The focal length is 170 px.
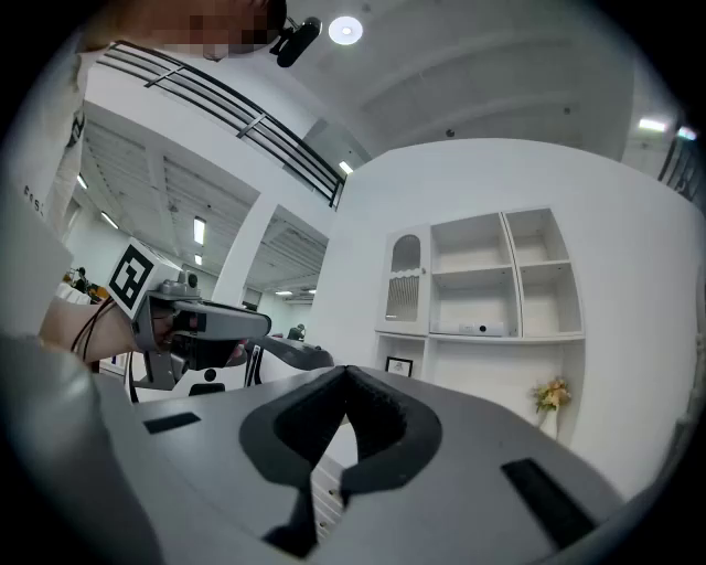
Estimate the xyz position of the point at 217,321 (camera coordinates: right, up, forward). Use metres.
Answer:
(-0.129, -0.037, 0.133)

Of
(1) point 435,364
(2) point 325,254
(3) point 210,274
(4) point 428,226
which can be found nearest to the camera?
(1) point 435,364

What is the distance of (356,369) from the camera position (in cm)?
10.1

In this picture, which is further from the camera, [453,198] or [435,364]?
[453,198]

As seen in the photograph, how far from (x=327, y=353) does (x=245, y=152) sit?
6.810 ft

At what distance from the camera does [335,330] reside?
1.438m

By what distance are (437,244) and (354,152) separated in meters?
3.275

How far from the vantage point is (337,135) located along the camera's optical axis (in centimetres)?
270.7

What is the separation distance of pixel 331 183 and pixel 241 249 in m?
1.916

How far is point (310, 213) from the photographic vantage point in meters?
1.894

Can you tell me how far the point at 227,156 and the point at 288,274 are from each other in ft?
10.592

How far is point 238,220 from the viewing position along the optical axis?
7.213ft

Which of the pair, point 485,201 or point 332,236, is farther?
point 332,236

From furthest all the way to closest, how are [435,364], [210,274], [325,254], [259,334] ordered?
[210,274]
[325,254]
[435,364]
[259,334]

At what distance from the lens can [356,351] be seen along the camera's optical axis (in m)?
1.215

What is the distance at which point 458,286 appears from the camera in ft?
2.883

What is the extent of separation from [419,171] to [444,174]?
0.314 m

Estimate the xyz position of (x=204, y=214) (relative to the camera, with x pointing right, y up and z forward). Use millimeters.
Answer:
(-2484, 1151, 2149)

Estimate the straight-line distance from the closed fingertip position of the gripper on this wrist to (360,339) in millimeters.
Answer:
1196

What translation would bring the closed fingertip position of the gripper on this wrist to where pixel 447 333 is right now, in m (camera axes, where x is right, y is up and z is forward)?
(0.428, -0.173, 0.557)

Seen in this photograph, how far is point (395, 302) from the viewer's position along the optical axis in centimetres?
88.5

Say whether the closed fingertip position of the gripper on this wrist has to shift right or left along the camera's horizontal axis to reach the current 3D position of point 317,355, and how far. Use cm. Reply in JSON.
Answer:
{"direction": "left", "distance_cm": 21.6}

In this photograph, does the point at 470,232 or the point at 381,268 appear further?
the point at 381,268

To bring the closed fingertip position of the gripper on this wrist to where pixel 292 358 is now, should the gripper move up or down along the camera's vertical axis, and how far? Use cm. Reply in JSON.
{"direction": "down", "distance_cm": 38.3}

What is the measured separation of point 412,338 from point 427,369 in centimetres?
16.6

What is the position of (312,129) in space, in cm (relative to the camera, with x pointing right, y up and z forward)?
(-79.9, 311.1, 263.2)

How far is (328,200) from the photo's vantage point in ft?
8.002
